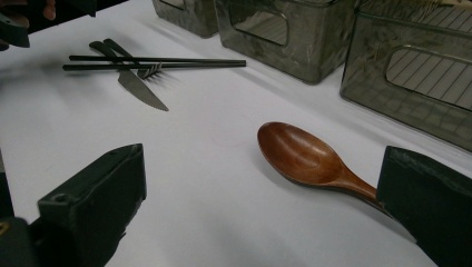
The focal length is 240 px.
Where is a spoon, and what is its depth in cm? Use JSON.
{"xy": [303, 152], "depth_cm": 17.0}
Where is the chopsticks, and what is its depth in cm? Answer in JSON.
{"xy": [171, 59], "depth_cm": 30.6}
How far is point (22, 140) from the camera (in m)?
0.244
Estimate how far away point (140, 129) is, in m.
0.230
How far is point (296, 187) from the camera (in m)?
0.167
